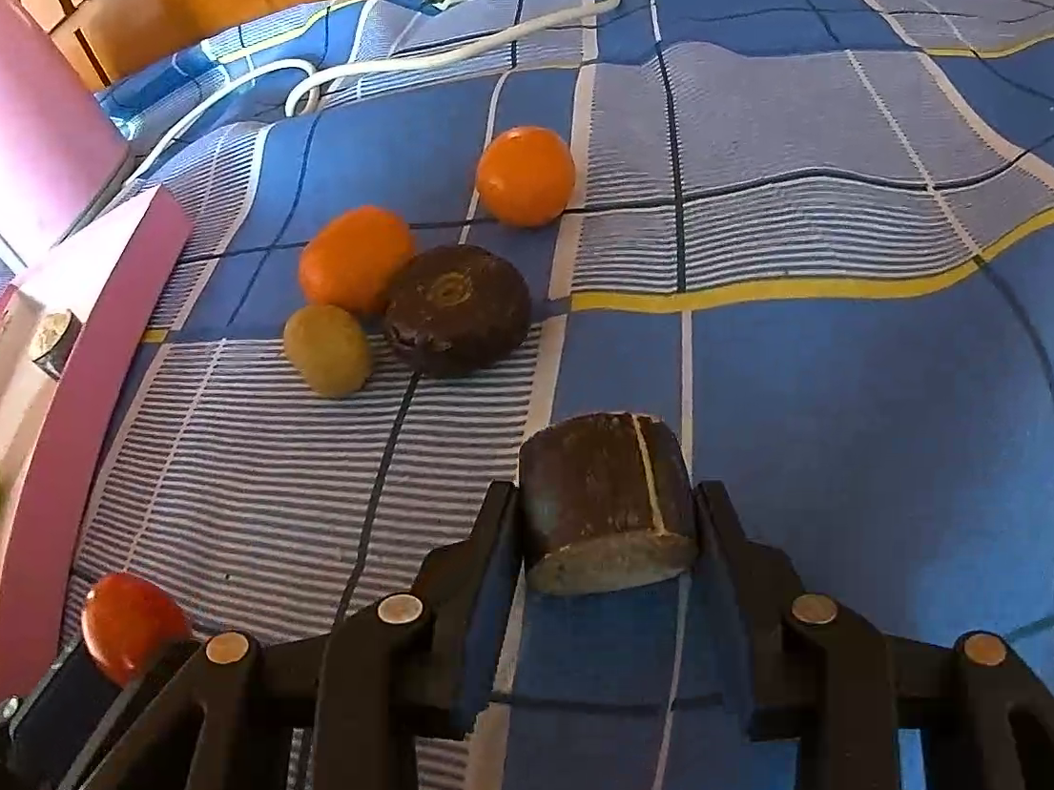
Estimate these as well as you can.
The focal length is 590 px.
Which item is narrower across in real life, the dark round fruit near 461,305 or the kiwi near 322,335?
The kiwi.
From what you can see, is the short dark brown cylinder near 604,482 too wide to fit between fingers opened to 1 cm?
Yes.
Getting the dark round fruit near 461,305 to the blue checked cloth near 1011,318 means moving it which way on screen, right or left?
Right.
